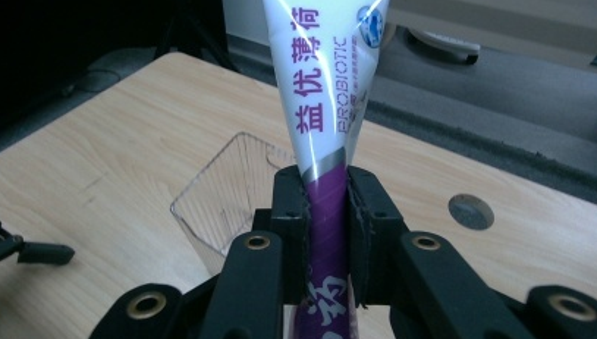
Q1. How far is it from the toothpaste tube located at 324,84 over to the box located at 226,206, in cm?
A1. It comes to 22.1 cm.

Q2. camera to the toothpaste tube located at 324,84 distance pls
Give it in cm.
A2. 8.8 cm or so.

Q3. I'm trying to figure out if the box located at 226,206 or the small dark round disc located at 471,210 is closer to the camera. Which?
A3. The box is closer.

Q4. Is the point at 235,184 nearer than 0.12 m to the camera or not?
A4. no

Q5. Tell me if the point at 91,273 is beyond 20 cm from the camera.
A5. yes

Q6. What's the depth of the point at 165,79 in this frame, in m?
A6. It's 0.526 m away.

